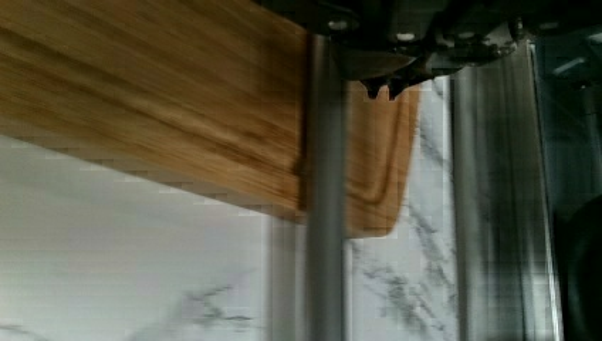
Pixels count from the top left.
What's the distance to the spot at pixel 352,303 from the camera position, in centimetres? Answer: 22.7 centimetres
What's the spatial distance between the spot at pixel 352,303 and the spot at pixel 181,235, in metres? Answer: 0.103 metres
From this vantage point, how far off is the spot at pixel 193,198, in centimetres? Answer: 17.4 centimetres
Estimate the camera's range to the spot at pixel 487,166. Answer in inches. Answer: 12.5 inches
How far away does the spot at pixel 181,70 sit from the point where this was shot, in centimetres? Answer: 15.8 centimetres
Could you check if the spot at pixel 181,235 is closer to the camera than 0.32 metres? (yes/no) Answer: yes
